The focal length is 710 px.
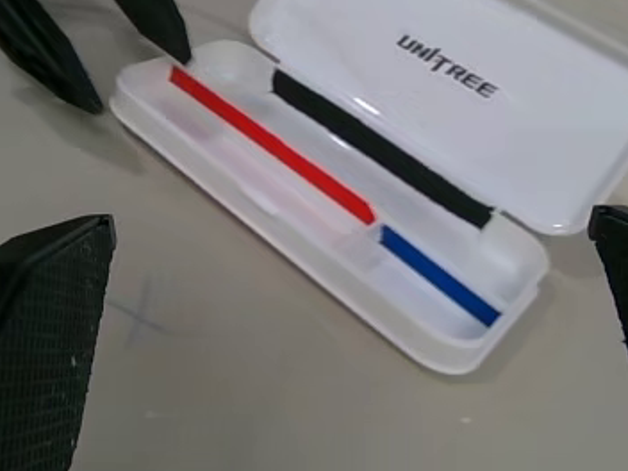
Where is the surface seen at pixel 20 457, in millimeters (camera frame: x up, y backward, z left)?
(-22, -70, 29)

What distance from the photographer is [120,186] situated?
294mm

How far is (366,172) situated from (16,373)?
0.897 ft

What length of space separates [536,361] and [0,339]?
0.245 metres

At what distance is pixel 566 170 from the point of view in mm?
317

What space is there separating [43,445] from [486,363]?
8.64 inches

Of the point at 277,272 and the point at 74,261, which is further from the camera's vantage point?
the point at 277,272

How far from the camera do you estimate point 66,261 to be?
0.281ft

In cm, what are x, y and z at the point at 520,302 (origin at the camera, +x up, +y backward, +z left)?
(-2.6, -28.4, -8.2)

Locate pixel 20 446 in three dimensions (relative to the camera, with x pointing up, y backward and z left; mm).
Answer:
(-21, -70, 29)

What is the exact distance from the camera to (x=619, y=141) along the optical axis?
309 mm

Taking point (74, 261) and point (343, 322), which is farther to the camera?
point (343, 322)

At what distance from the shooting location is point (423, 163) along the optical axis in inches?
13.00

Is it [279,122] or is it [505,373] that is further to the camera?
[279,122]

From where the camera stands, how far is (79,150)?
0.303 m

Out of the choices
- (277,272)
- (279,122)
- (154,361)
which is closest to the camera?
(154,361)

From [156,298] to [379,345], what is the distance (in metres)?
0.084

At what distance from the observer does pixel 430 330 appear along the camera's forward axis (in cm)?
25.9

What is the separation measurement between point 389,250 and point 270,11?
154 millimetres

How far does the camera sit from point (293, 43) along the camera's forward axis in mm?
358

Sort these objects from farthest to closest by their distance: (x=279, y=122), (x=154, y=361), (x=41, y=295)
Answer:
1. (x=279, y=122)
2. (x=154, y=361)
3. (x=41, y=295)

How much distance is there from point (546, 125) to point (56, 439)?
0.933 ft

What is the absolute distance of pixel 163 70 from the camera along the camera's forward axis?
0.328 m
